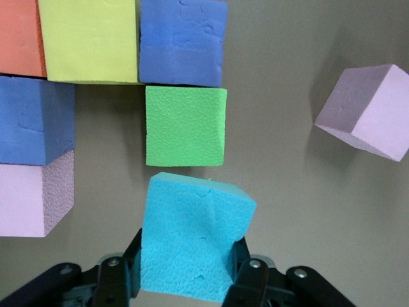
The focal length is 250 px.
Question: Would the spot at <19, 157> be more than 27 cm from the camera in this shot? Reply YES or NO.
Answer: NO

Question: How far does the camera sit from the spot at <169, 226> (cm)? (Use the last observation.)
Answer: about 13.0 cm

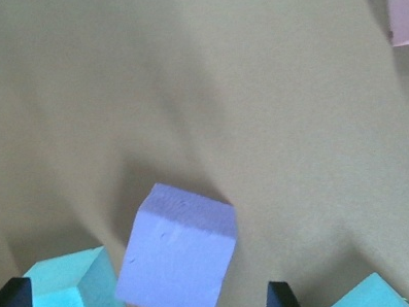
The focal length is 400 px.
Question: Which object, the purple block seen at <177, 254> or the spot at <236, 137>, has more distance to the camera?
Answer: the spot at <236, 137>

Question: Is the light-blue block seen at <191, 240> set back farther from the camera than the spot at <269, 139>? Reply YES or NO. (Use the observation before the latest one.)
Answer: NO

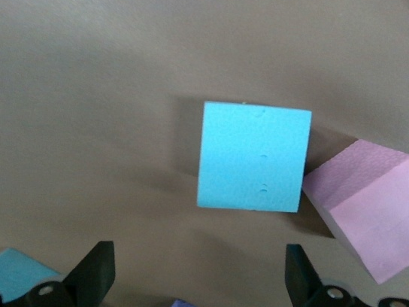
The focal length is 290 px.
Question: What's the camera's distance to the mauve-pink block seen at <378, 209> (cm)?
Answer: about 17.1 cm

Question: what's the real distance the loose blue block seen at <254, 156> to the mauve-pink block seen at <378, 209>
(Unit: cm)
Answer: about 8.5 cm

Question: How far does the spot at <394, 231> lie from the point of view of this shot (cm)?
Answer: about 17.3 cm

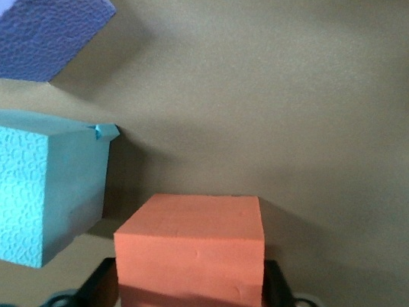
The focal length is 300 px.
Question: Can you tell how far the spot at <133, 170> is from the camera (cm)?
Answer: about 17.8 cm

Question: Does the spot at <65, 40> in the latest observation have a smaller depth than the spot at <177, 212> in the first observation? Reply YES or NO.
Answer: NO

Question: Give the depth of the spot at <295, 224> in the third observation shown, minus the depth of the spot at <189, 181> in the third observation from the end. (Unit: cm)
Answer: -4.6 cm

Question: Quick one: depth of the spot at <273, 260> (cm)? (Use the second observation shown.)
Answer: about 28.8 cm

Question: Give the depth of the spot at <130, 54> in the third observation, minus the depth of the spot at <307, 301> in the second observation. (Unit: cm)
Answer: -8.3 cm

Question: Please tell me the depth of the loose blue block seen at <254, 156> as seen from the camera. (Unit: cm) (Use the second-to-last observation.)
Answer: about 16.2 cm

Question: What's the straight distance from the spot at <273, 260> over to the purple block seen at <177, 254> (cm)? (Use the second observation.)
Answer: about 9.0 cm

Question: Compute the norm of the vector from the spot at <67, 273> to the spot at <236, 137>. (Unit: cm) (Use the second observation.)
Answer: about 14.5 cm

